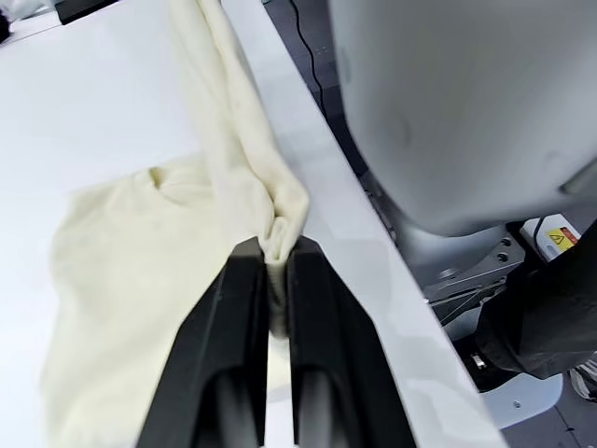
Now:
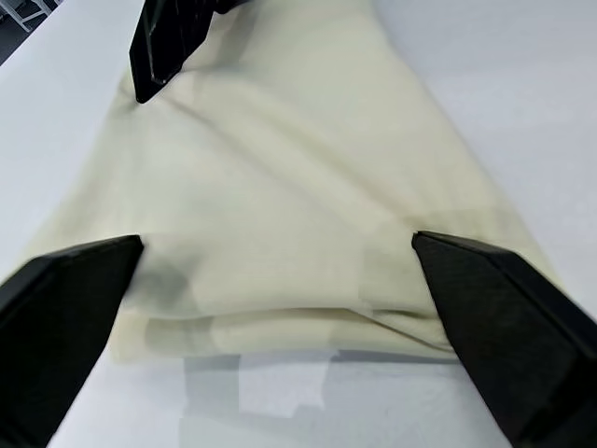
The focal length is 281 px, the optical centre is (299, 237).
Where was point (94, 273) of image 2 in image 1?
on the gripper
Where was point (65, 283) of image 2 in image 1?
on the gripper
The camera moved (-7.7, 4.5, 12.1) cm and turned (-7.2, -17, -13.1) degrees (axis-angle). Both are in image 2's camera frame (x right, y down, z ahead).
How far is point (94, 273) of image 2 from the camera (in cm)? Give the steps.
Same point in image 1: it moves with the camera, so can't triangulate
Depth by eye: about 7.7 cm
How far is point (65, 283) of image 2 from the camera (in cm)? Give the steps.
Same point in image 1: it moves with the camera, so can't triangulate
Depth by eye: about 6.6 cm
